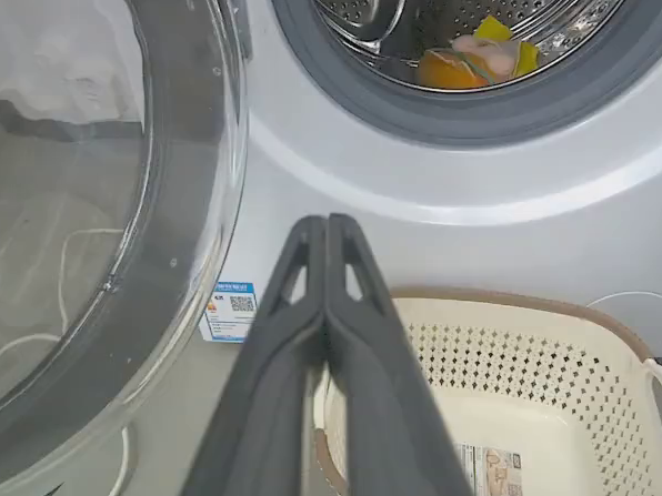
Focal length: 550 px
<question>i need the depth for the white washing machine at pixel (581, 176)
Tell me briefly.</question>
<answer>I'd say 50.6 cm.</answer>
